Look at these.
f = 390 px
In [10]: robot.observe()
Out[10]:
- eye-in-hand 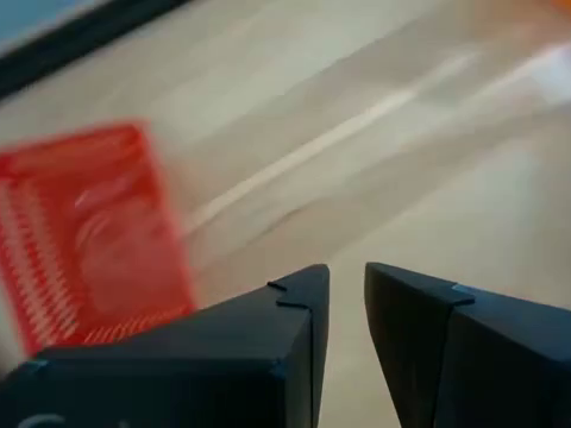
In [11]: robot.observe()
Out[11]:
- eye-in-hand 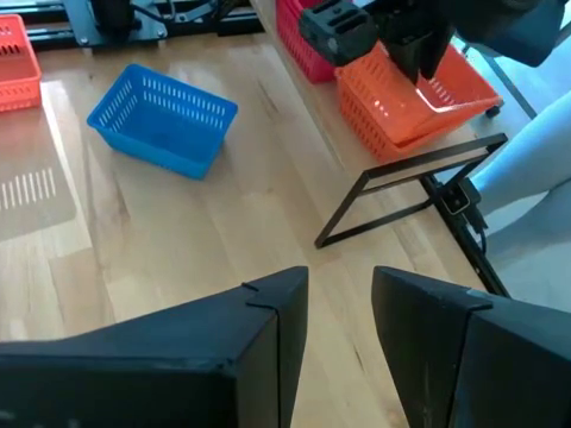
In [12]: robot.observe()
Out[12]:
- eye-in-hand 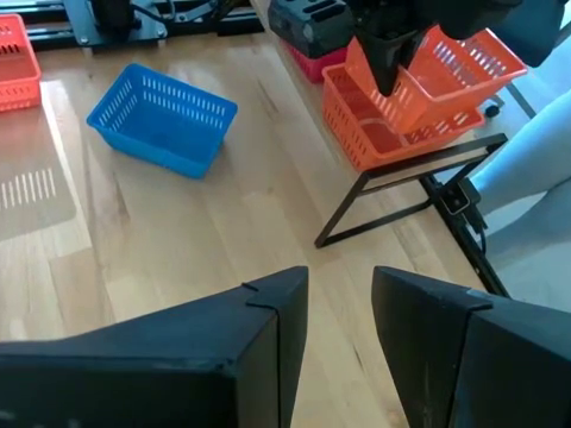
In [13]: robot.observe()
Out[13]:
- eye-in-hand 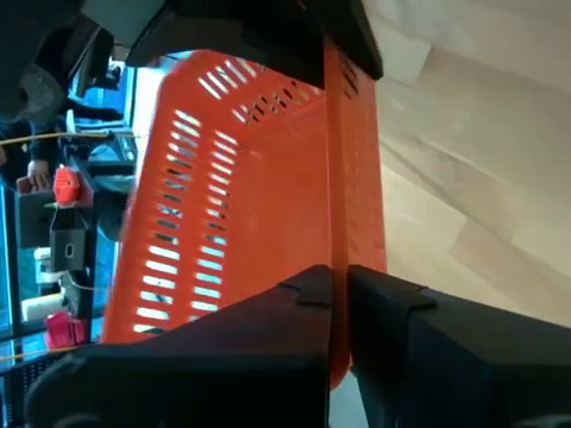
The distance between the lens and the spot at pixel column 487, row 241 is 376 mm.
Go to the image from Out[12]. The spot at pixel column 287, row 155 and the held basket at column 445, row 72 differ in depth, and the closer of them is the held basket at column 445, row 72.
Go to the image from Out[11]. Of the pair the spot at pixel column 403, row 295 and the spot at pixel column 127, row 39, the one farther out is the spot at pixel column 127, row 39.
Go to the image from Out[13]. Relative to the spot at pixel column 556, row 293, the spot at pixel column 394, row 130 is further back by 122 mm.
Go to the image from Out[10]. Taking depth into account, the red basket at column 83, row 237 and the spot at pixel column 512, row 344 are 318 mm apart.
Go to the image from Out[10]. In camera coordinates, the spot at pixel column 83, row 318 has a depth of 304 mm.
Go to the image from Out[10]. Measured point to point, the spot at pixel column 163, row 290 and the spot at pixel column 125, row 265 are 35 mm apart.
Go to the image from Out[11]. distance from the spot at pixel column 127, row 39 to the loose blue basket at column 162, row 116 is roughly 138 mm
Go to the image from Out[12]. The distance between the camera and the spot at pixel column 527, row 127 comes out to 801 mm.
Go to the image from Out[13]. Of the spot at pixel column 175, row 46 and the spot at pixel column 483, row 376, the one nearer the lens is the spot at pixel column 483, row 376.
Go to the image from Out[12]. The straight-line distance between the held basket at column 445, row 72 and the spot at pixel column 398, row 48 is 152 mm.
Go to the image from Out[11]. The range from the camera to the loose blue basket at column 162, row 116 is 570 mm.
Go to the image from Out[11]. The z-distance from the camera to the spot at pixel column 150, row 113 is 568 mm.
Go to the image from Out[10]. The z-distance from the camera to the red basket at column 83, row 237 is 305 mm.
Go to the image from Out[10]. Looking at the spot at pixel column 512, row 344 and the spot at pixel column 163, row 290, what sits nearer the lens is the spot at pixel column 512, row 344.
